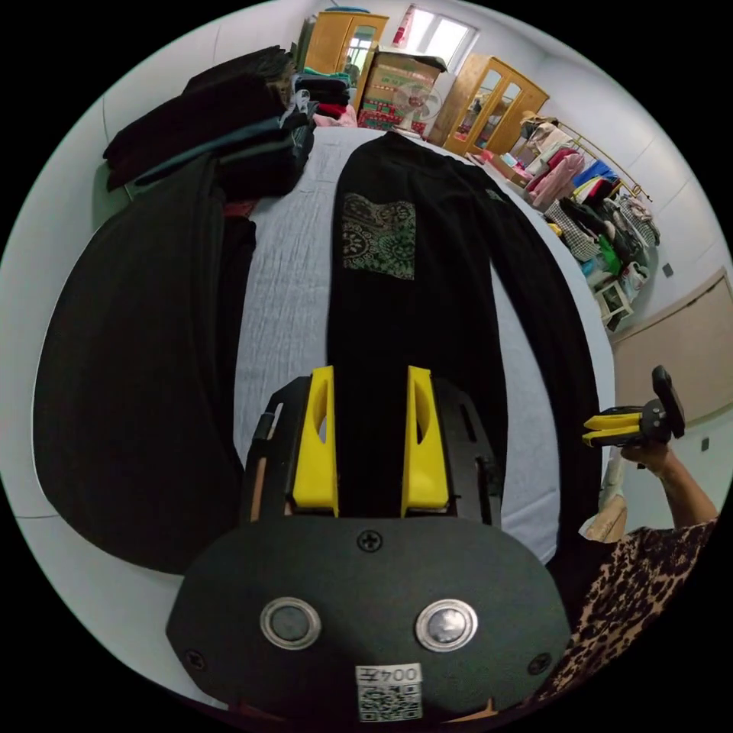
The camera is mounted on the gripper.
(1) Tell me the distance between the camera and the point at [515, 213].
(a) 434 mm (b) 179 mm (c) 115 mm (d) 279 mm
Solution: (a)
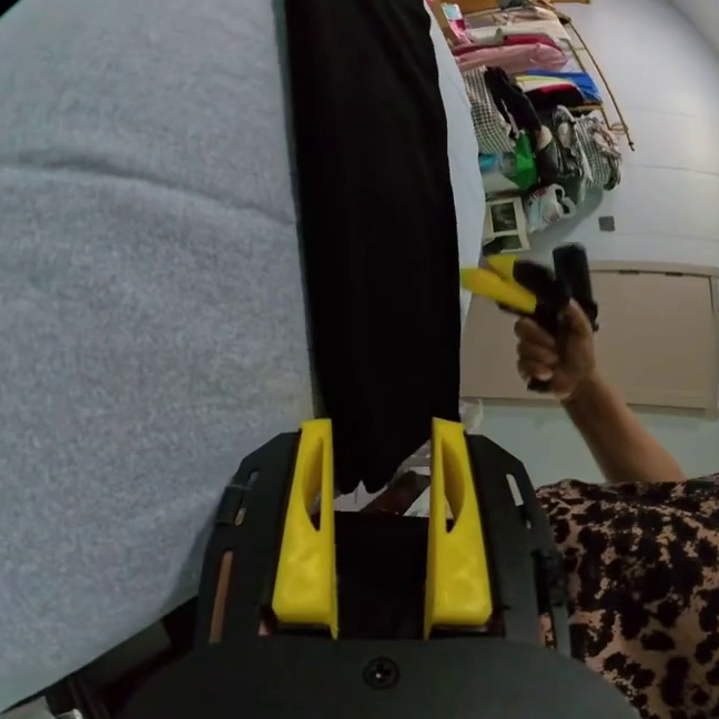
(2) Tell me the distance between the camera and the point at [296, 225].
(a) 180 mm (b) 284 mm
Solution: (a)
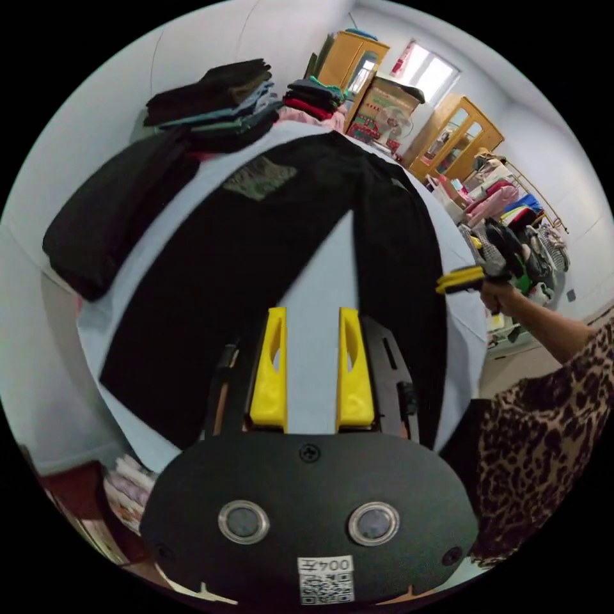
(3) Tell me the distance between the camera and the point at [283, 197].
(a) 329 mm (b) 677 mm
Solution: (a)
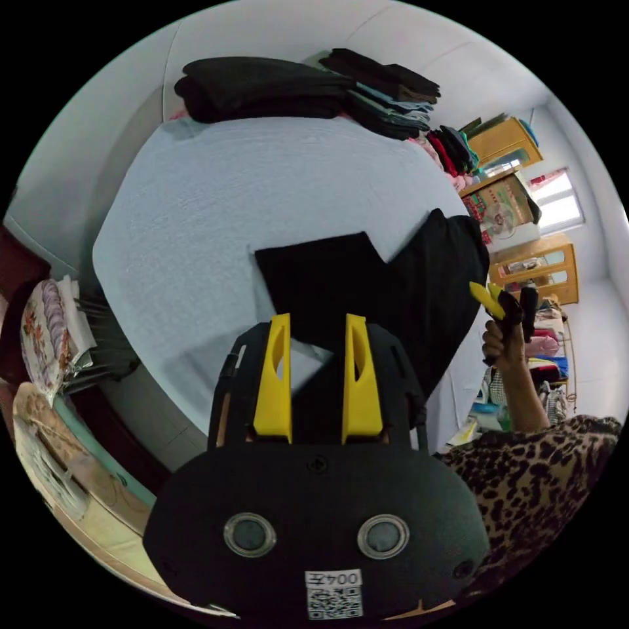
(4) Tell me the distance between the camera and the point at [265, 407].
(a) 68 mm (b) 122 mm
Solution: (a)
